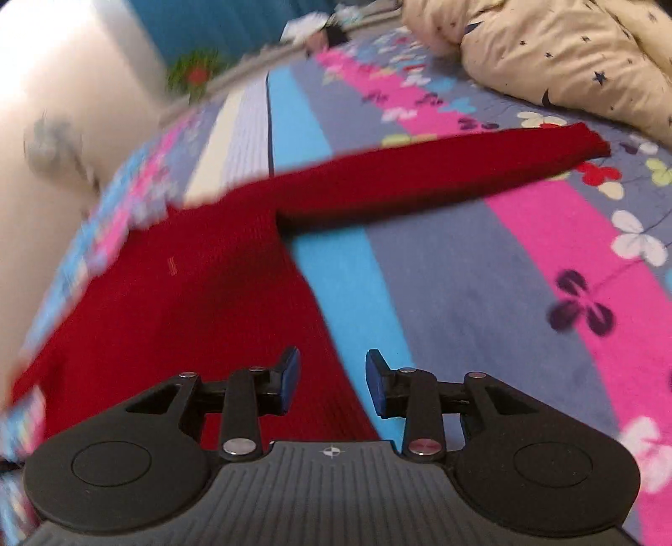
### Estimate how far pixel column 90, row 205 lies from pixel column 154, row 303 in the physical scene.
about 2104 mm

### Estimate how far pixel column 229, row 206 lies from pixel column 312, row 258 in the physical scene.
about 148 mm

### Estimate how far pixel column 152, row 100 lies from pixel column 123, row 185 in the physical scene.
about 1101 mm

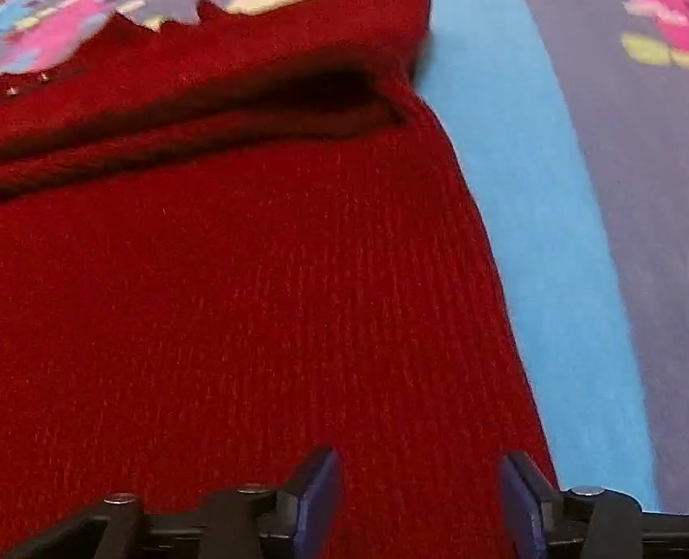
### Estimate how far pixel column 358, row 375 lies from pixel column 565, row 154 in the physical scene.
about 189 mm

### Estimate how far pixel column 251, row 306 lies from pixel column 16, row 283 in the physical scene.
about 148 mm

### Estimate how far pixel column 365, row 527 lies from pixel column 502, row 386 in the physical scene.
about 70 mm

